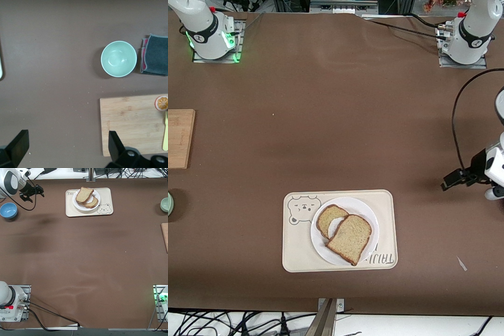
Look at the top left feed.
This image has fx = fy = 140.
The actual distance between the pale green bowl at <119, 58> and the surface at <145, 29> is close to 146 mm.
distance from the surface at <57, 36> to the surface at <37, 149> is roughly 463 mm
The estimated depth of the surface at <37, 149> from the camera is 553 mm.
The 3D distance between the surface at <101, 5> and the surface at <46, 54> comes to 267 mm.
